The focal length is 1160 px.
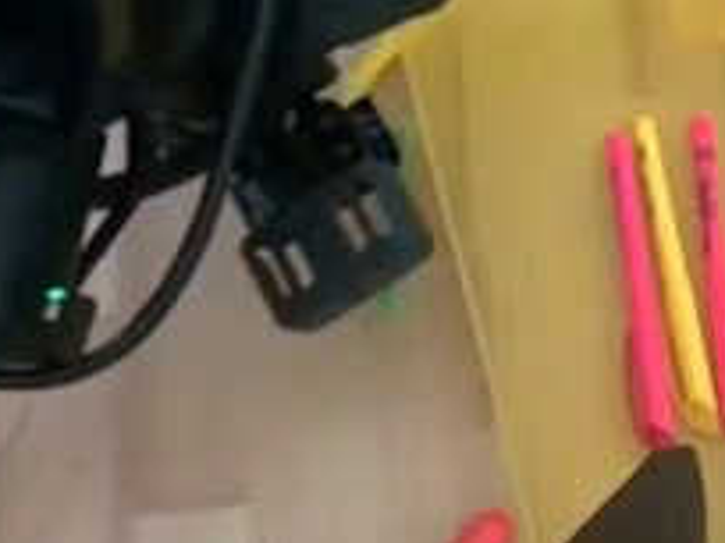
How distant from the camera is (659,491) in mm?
90

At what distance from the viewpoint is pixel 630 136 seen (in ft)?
1.585

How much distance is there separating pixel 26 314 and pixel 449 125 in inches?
9.27

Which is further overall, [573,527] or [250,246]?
[573,527]

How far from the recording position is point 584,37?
499 mm

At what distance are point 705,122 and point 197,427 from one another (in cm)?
24.1

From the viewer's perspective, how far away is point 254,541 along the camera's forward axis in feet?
1.469

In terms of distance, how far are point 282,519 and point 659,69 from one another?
244mm

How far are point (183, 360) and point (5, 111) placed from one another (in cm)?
20.1

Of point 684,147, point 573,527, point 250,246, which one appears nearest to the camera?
point 250,246

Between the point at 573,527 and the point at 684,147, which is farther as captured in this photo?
the point at 684,147

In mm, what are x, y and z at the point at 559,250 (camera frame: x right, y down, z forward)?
(81, -9, 471)

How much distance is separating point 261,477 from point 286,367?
0.043 m

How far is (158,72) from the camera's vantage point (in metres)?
0.325

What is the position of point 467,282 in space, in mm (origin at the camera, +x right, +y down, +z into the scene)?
(43, 4, 470)

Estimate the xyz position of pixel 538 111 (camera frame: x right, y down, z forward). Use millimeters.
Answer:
(75, -68, 490)

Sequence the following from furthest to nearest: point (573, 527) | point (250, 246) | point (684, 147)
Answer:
point (684, 147) > point (573, 527) > point (250, 246)

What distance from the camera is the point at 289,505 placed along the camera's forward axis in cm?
45.1

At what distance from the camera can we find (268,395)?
0.464m

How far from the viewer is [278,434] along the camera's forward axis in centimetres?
45.9

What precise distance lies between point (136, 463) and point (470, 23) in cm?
22.3

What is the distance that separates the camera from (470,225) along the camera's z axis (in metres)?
0.477
